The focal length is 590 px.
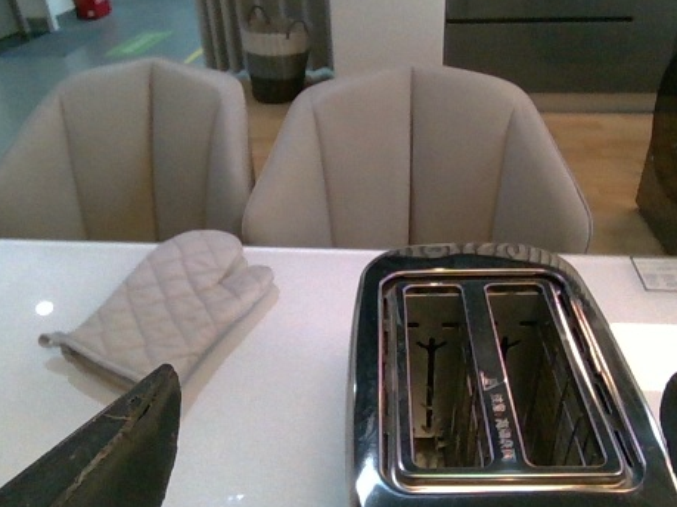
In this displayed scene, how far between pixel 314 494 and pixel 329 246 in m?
0.483

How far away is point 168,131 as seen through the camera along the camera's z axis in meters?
0.978

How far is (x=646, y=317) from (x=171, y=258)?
55.5 centimetres

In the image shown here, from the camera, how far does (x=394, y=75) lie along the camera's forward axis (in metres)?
0.896

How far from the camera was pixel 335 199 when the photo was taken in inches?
35.42

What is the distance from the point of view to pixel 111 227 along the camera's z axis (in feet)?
3.450

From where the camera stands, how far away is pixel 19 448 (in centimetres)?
52.3

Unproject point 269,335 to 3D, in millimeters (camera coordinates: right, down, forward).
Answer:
(-74, 89, 642)

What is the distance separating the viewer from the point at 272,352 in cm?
61.7

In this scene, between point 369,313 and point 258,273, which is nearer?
point 369,313

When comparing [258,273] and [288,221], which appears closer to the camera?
[258,273]

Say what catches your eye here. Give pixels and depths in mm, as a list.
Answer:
- mitt [164, 305]: 644 mm
- toaster [514, 414]: 288 mm

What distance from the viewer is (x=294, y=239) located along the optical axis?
2.826ft

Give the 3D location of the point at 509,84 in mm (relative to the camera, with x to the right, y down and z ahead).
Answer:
(262, -259, 886)

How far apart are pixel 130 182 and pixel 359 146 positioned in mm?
411

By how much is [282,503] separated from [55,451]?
1.400 ft

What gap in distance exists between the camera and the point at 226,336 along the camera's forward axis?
641mm

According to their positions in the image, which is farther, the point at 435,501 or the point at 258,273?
the point at 258,273
